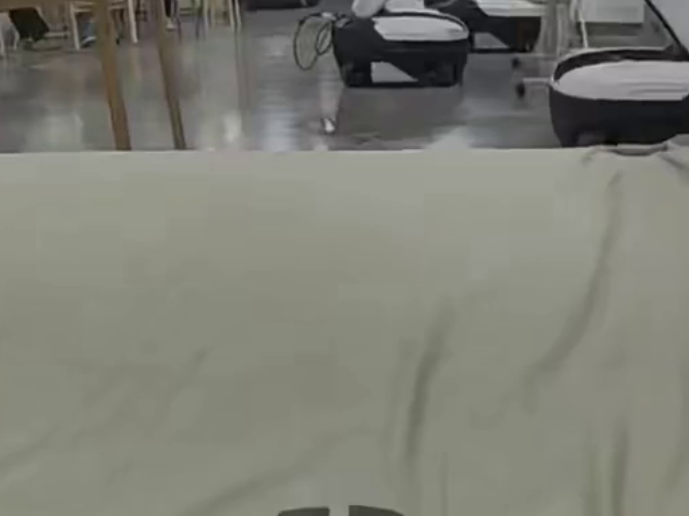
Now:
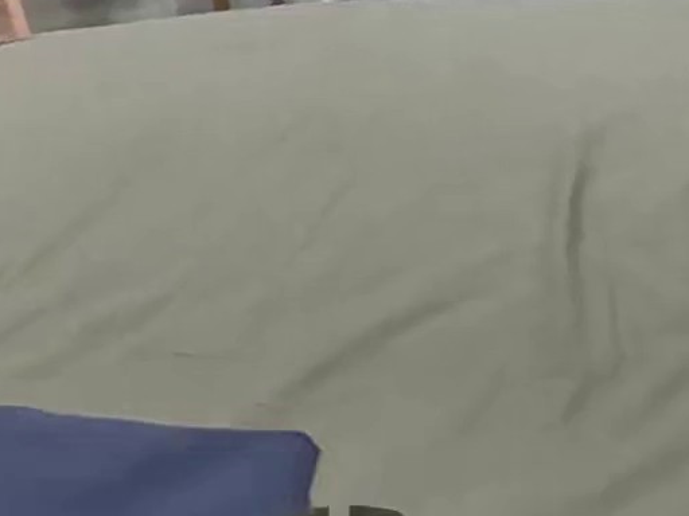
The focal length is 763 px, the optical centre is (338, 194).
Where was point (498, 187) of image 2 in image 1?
[354, 359]
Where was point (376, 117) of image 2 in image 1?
[248, 279]
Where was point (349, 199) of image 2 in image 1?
[212, 363]
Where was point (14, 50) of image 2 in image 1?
out of view
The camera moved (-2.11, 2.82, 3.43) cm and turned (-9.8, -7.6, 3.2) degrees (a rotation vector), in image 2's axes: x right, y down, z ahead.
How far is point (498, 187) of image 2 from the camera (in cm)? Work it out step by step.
In image 1: (354, 359)
Lens distortion: small
Without the rotation = (354, 359) rotated by (9.8, 7.6, -3.2) degrees = (460, 223)
Disparity in x = 460 − 498 = -38 px
Pixels from centre = 460 − 338 = 122 px
Depth = (focal length × move right − pixels from centre × move ahead) ÷ disparity = (763 × (-2.11) − 122 × 3.43) ÷ (-38) = (-1609.93 − 418.46) ÷ (-38) = -2028.39 ÷ (-38) = 53.4 cm
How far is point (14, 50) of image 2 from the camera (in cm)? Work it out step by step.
In image 1: out of view, so can't triangulate
Depth ≈ 121.7 cm
